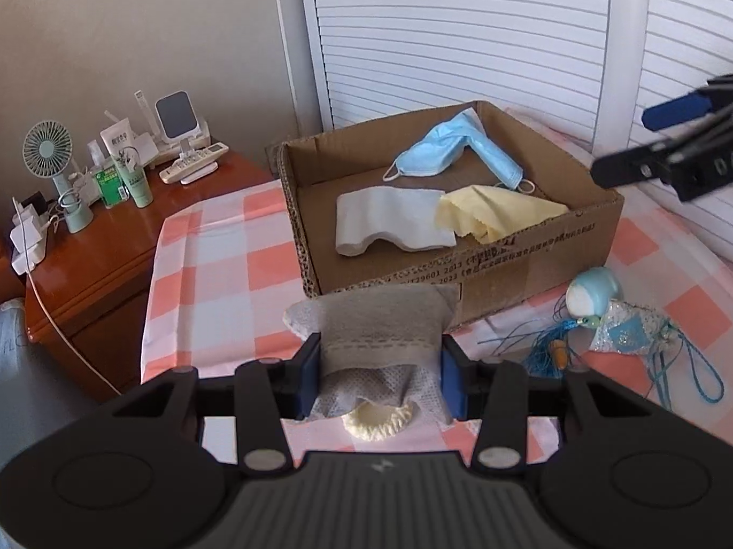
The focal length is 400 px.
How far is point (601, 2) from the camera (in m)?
0.401
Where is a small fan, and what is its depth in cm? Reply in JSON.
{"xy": [46, 150], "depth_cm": 49.6}
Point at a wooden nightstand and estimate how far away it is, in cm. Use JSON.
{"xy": [93, 276], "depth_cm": 47.8}
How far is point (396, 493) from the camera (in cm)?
5.1
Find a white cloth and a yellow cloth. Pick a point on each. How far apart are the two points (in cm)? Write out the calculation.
White cloth: at (400, 216), depth ≈ 37.1 cm
Yellow cloth: at (488, 213), depth ≈ 35.3 cm
Gap across the image ≈ 8.0 cm
Depth gap = 37.1 - 35.3 = 1.8 cm
Total distance = sqrt(gap across the image^2 + depth gap^2) = sqrt(8.0^2 + 1.8^2) = 8.2 cm
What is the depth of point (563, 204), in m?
0.364
